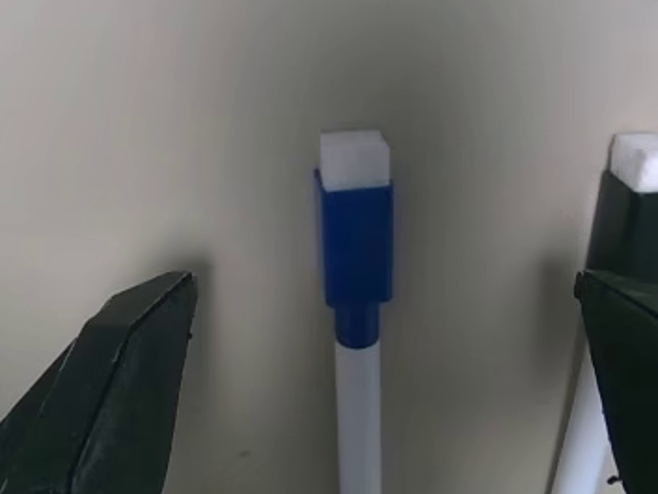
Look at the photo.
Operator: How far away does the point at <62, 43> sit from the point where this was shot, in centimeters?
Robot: Around 11.7 centimeters
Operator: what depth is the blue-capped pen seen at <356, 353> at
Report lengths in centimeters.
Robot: Around 14.8 centimeters
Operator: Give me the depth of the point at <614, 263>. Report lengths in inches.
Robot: Around 5.7 inches
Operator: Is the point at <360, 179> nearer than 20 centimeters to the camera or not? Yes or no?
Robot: Yes
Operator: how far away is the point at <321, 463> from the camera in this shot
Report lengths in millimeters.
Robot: Around 171 millimeters
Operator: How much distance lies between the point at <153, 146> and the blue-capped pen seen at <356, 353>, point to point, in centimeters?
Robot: Around 5.7 centimeters
